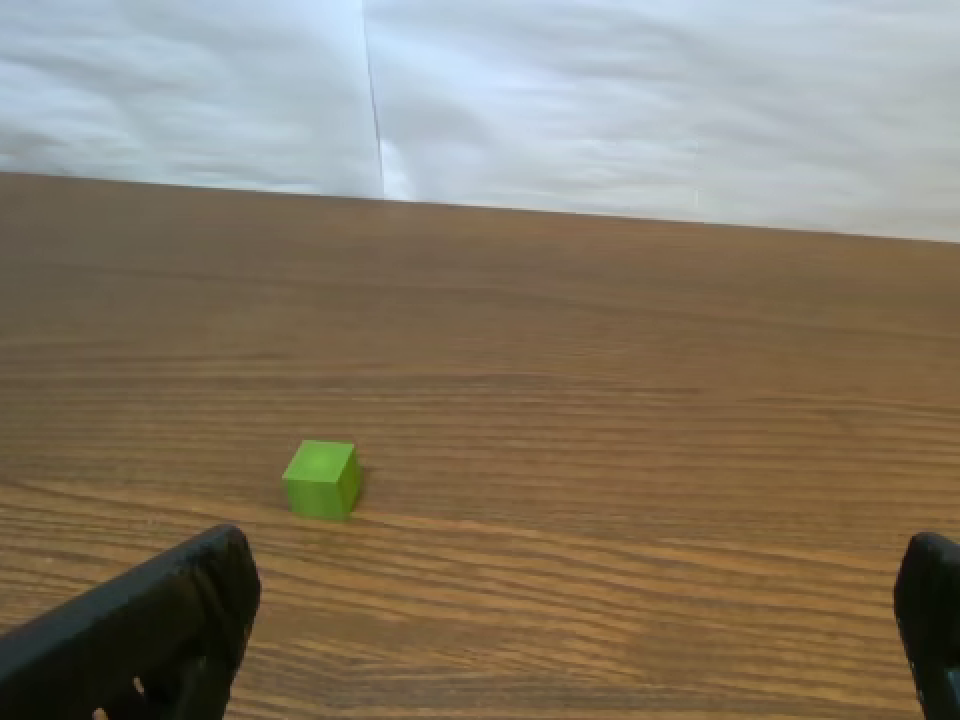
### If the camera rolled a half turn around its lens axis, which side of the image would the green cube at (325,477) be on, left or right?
right

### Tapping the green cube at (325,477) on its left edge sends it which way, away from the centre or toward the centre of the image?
toward the centre

